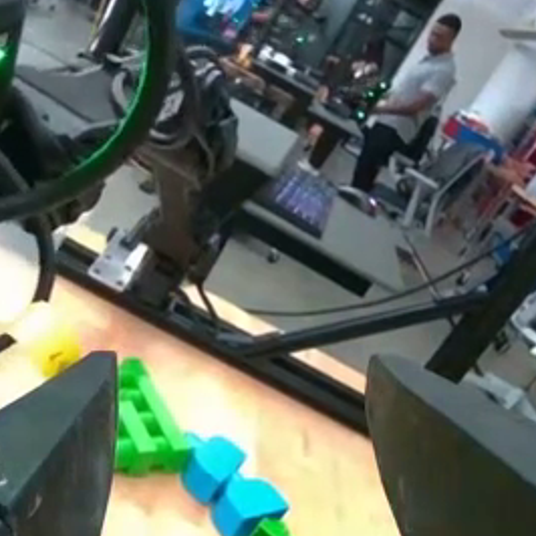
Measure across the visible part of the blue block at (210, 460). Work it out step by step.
Physical size ≈ 6.3 cm
Edges: (188, 490), (227, 439)
Apparent size = √((227 − 188)² + (490 − 439)²) = 64 px
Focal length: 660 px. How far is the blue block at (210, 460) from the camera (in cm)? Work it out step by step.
Distance = focal length × physical size ÷ apparent size = 660 × 6.3 ÷ 64 = 65.0 cm
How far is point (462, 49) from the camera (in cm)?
559.4
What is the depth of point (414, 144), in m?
5.14
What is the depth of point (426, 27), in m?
5.52
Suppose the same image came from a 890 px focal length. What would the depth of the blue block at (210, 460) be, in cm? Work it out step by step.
Distance = focal length × physical size ÷ apparent size = 890 × 6.3 ÷ 64 = 87.6 cm
